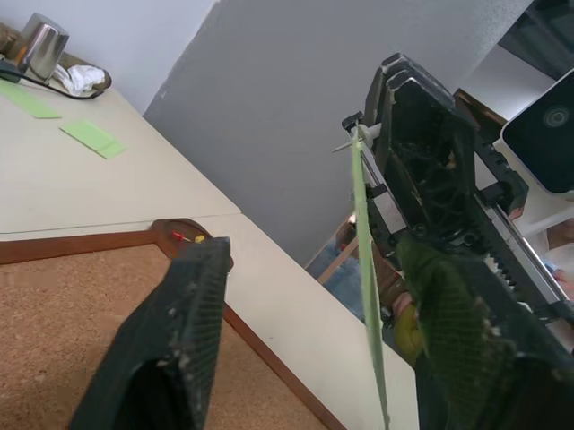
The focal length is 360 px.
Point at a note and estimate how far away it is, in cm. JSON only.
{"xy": [82, 130], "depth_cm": 50.0}
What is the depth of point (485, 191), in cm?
11.6
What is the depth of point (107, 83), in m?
0.671
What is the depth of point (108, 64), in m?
0.735
